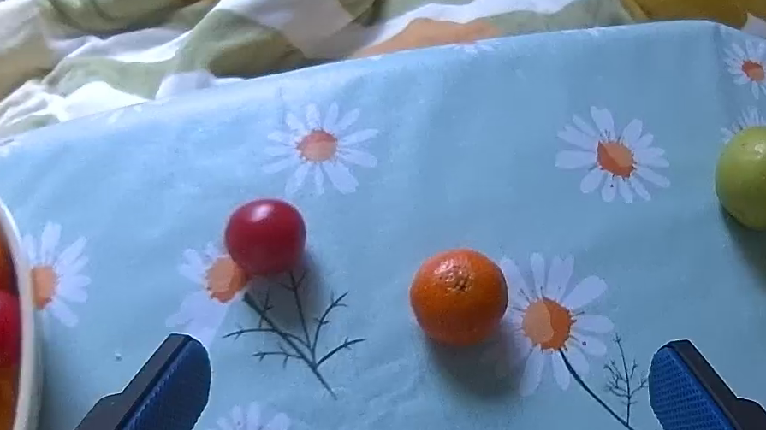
true width of the mandarin @ (457, 294): 3.4 centimeters
the red cherry tomato @ (266, 232) camera depth: 19.4 centimeters
